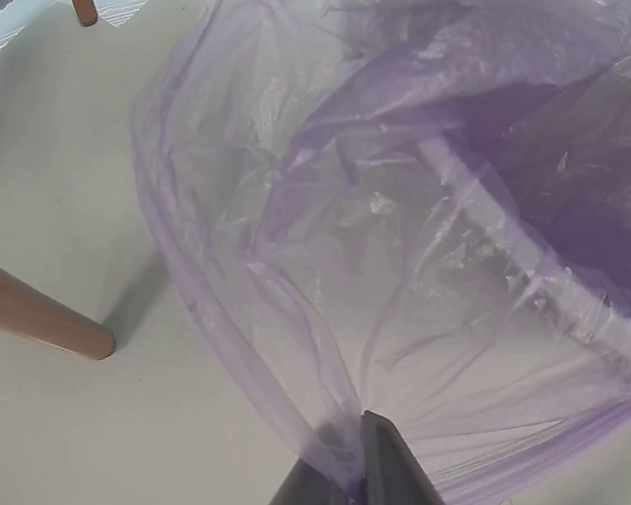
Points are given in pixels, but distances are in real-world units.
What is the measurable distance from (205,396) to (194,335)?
0.163 ft

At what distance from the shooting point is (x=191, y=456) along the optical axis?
249 mm

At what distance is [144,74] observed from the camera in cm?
35.0

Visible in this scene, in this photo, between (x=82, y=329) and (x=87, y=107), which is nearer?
(x=82, y=329)

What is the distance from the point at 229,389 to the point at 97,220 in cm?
19.0

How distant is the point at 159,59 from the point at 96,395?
0.361m

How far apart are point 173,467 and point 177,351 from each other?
0.312ft

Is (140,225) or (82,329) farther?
(140,225)

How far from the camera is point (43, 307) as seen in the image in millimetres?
163

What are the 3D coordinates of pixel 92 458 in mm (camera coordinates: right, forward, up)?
(-184, 232, -167)

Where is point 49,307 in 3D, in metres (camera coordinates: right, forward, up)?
(-0.151, 0.168, -0.032)

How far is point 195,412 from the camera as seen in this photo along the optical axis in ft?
0.848

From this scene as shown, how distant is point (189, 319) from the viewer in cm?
28.0

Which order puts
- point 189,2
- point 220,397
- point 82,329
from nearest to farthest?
1. point 82,329
2. point 220,397
3. point 189,2

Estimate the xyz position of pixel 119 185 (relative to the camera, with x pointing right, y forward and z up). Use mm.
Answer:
(-186, 303, 62)

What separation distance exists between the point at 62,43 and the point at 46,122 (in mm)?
137

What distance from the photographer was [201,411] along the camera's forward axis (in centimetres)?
26.0

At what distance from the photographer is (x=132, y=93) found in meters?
0.339

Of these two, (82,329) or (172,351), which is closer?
(82,329)

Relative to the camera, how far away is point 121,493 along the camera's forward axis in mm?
228

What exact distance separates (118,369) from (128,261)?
0.297 feet

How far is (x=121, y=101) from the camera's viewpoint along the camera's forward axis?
13.10 inches

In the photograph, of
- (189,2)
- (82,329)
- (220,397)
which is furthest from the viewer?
(189,2)
